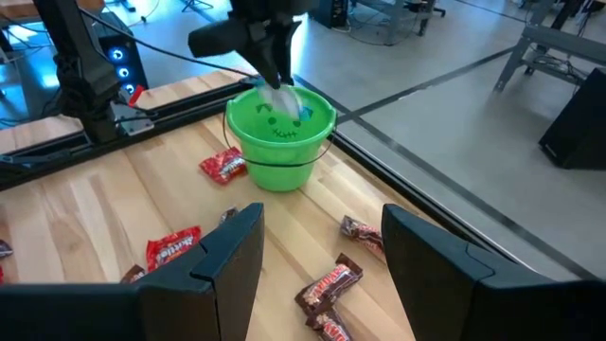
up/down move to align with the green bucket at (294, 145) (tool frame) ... 2.5 inches down
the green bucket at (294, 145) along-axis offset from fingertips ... 12.3 inches
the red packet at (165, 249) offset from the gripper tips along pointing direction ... 10.4 inches
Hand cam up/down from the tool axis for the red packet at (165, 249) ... down
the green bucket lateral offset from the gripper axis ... 0.9 inches to the left
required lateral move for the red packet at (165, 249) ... left
